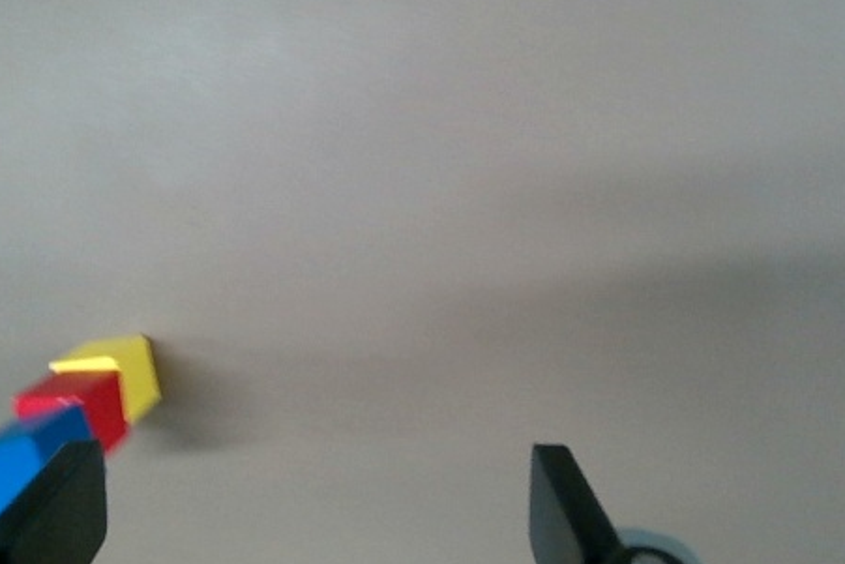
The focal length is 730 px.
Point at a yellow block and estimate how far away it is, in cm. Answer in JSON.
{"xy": [117, 355], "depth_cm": 49.7}
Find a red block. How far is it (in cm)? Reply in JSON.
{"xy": [92, 392], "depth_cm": 45.1}
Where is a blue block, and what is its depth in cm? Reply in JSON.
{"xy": [0, 467], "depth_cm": 39.4}
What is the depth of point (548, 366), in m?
0.495
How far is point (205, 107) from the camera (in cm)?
50.2
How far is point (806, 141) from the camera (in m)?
0.451
